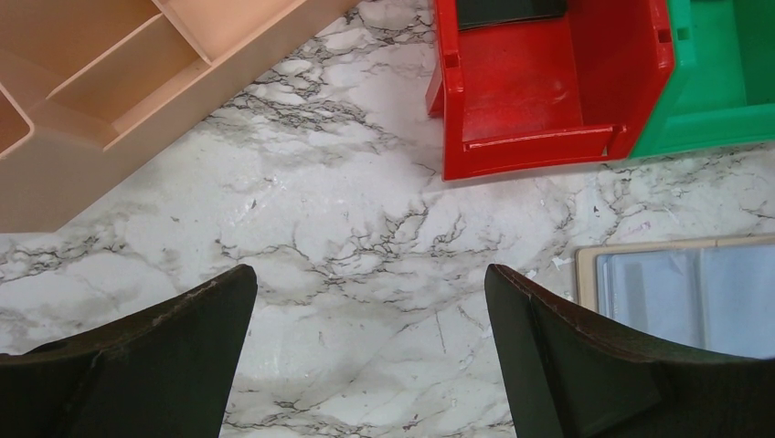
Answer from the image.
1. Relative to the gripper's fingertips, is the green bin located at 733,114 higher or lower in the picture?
Higher.
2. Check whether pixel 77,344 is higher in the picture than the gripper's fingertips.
No.
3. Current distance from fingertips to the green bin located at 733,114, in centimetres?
Roughly 24.9cm.
